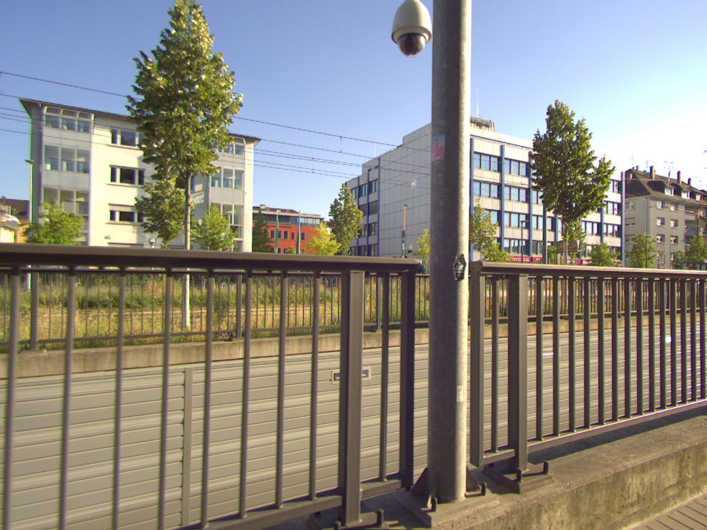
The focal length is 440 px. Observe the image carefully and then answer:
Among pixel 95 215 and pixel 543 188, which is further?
pixel 95 215

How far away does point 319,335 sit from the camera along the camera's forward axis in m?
7.12

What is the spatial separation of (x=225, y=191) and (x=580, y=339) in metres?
33.9

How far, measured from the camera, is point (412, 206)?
5380cm

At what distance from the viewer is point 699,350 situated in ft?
9.83

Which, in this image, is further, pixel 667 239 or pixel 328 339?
pixel 667 239

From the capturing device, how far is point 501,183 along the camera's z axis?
5439 centimetres

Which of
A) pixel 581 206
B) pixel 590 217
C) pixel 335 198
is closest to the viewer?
pixel 581 206

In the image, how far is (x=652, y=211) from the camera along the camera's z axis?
70.5m

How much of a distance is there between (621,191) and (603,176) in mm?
65106

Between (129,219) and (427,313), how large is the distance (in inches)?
1365

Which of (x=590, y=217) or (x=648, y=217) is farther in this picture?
(x=648, y=217)

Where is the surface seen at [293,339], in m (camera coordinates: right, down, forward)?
(-0.94, 1.14, 6.95)

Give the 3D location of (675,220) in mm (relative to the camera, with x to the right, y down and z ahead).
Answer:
(56963, -7526, 73694)

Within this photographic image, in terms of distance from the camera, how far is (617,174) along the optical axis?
216 feet

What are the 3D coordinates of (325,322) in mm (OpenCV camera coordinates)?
(-460, 956, 7516)

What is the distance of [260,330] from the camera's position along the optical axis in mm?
7936

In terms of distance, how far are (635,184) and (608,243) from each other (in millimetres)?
15818

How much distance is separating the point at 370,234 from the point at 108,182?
4034cm

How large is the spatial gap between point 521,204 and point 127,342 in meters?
56.9

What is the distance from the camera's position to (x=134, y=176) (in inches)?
1455

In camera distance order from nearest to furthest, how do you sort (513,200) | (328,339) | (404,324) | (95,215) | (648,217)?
(328,339), (404,324), (95,215), (513,200), (648,217)

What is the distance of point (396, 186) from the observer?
5718 cm
